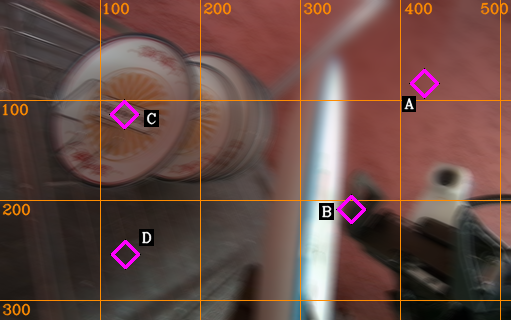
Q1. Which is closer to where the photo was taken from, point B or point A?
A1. Point B.

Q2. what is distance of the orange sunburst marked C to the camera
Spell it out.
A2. Two hundred seventy-seven millimetres.

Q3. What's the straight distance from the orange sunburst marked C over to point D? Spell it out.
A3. One hundred fifty-eight millimetres.

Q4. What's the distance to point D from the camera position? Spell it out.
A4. Two hundred eighty-four millimetres.

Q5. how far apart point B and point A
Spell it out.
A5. Six hundred three millimetres.

